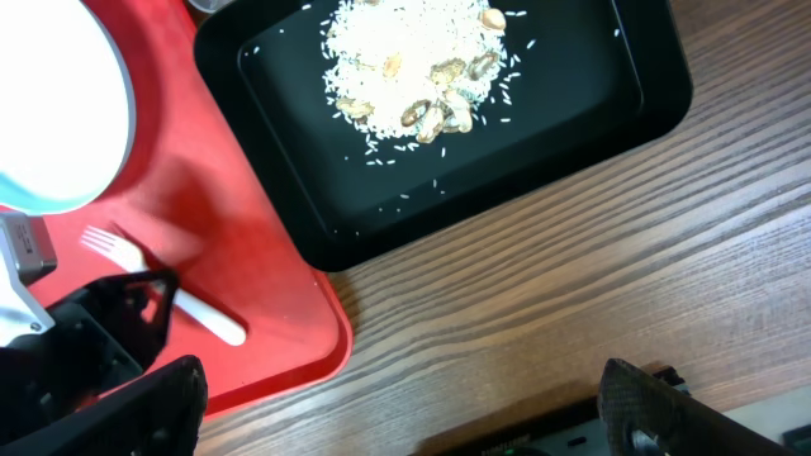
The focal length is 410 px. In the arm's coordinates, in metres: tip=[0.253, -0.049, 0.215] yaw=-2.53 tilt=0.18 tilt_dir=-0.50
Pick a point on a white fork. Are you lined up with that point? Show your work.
White fork: at (117, 248)
Going straight down, the gripper lands at: (427, 194)
Error right in the image ≈ -0.262 m
Error up in the image ≈ -0.052 m
Image right, in the arm's axes = (cos(yaw), sin(yaw)) = (cos(-2.53), sin(-2.53)) = (-0.819, -0.574)
Image up, in the arm's axes = (-sin(yaw), cos(yaw)) = (0.574, -0.819)
Move = error right × image right + error up × image up = -0.262 × (-0.819, -0.574) + (-0.052) × (0.574, -0.819) = (0.185, 0.193) m
Goal = tip + move = (0.253, -0.049) + (0.185, 0.193) = (0.438, 0.144) m
Distance to move = √(0.185² + 0.193²) = 0.267 m
Lined up (within 0.02 m)? 0.267 ≥ 0.02, so no
